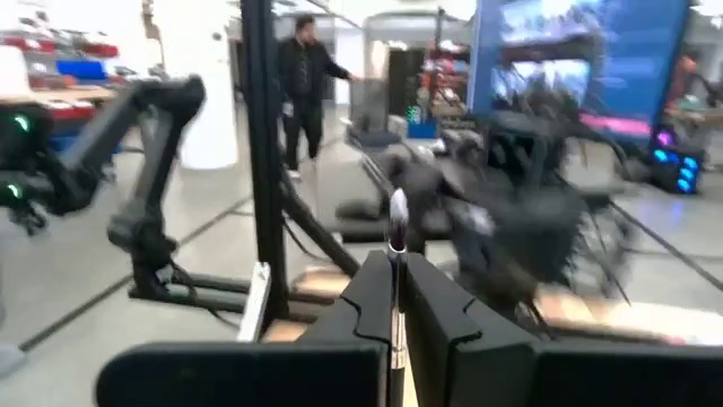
the point at column 573, row 20 further from lens than the point at column 219, row 66

No

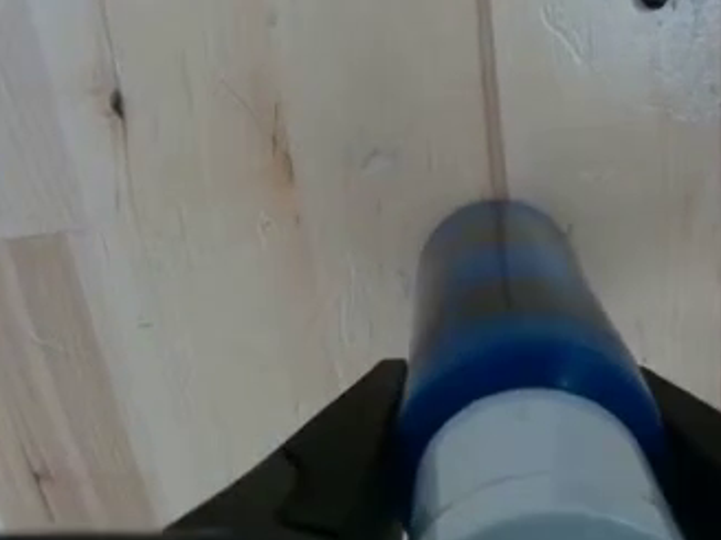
the point at column 572, row 451 further from lens than the point at column 192, row 325

No

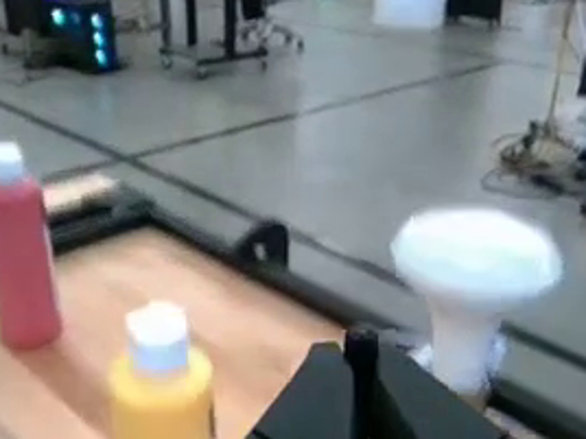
the point at column 25, row 44 further from lens than the point at column 521, row 18

No

